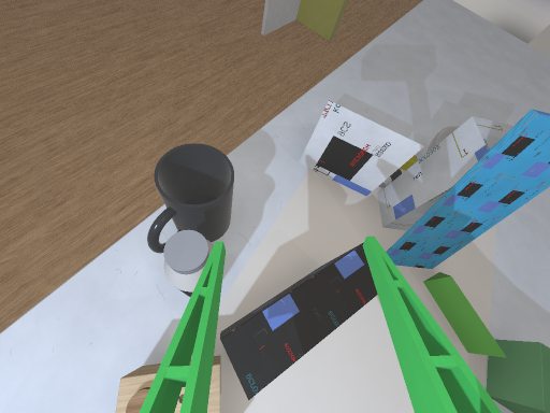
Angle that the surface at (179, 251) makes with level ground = 0°
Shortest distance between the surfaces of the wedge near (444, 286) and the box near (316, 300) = 5 inches
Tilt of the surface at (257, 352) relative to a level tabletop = 0°
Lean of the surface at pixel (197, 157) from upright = 0°
